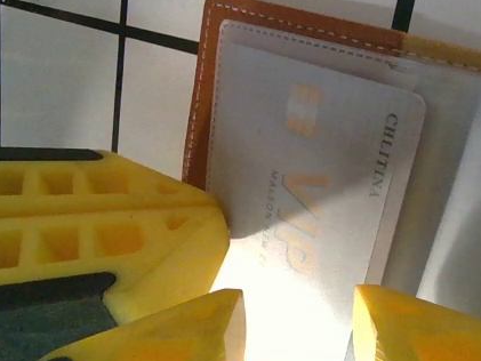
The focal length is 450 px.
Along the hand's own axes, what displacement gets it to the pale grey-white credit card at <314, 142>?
0.4 centimetres to the right, 2.6 centimetres up, 2.7 centimetres forward
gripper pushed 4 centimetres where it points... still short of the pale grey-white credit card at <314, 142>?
No
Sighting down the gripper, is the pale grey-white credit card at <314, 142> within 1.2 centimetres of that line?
No
